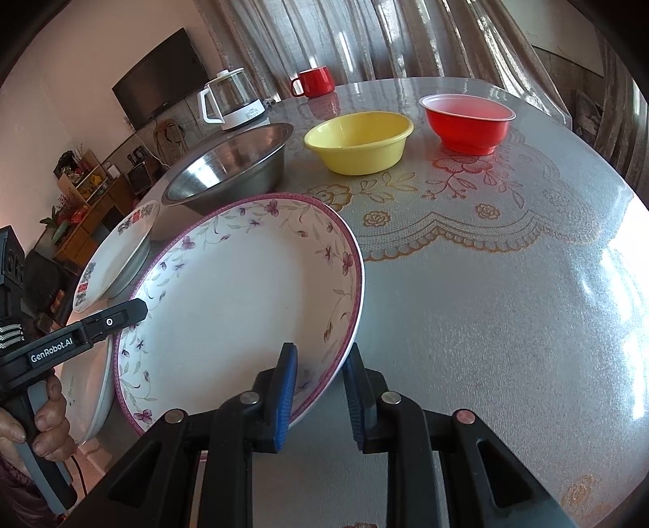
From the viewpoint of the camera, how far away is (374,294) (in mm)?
149

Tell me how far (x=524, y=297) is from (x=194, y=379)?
0.720 feet

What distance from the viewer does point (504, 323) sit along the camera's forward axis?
111mm

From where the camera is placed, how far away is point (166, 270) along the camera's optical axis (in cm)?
20.3

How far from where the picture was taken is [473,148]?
0.200 m

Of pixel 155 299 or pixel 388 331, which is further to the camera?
pixel 155 299

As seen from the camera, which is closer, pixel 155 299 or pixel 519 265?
pixel 519 265

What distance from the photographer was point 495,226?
15.0 centimetres

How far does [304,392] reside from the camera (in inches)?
4.58

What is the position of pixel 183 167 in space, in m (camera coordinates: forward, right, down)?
(0.501, -0.333, -0.286)

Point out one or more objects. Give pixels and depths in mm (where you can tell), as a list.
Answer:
- round table (507, 305): 116 mm
- purple-flowered plate (243, 301): 173 mm
- red bowl (467, 122): 170 mm
- yellow bowl (361, 140)

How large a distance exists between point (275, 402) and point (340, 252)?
99 millimetres

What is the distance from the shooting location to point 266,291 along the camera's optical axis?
17.2cm

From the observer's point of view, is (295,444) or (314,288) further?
(314,288)

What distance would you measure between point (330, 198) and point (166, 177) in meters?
0.535

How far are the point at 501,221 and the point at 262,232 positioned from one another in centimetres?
19.6

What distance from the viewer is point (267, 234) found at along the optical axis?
7.86 inches

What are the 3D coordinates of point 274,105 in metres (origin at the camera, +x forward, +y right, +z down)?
(0.623, -0.139, -0.552)
